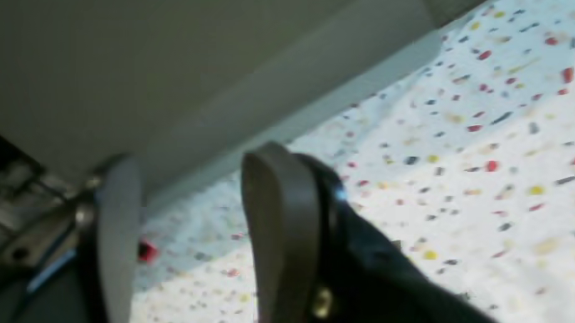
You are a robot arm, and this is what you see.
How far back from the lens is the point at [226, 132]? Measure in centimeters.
Approximately 76.4cm.
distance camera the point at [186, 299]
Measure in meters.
Approximately 0.599m.
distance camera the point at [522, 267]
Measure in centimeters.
Depth: 39.1cm.
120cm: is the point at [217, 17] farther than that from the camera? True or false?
false
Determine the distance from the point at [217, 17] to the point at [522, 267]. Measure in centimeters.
Looks like 48.1cm.
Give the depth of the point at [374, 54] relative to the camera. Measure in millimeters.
Somewhere near 708mm.
